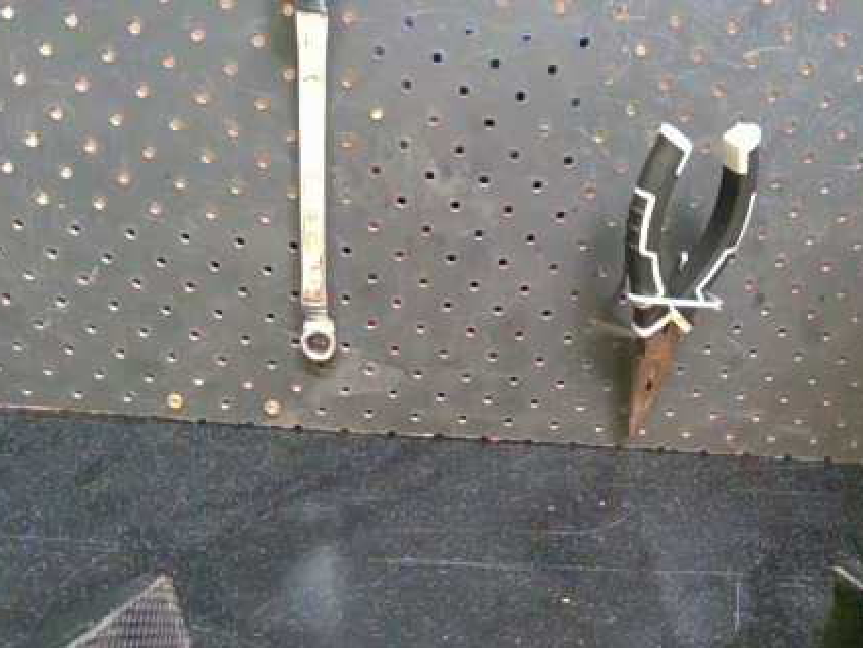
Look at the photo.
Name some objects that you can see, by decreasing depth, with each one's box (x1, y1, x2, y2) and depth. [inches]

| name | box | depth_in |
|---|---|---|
| silver wrench | [293, 0, 336, 363] | 13.7 |
| black and white pliers | [625, 122, 761, 434] | 13.2 |

